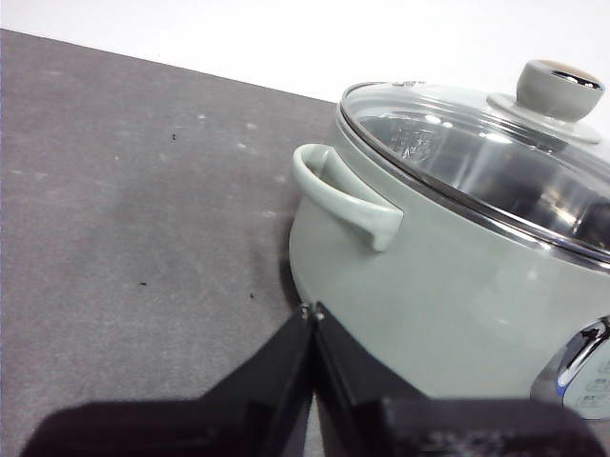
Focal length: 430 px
more distant of the steamer at (449, 287) / the spot at pixel (283, 338)	The steamer at (449, 287).
distance from camera to the spot at pixel (489, 210)	19.9 cm.
measured depth of the spot at pixel (325, 340)	10.4 cm.
the spot at pixel (532, 355) z distance from camera	21.5 cm.
lens-to-spot at pixel (474, 243) distance	20.1 cm.
closer: the spot at pixel (425, 162) or the spot at pixel (344, 286)	The spot at pixel (344, 286).
the spot at pixel (474, 243) / the steamer at (449, 287) distance	2.7 cm.
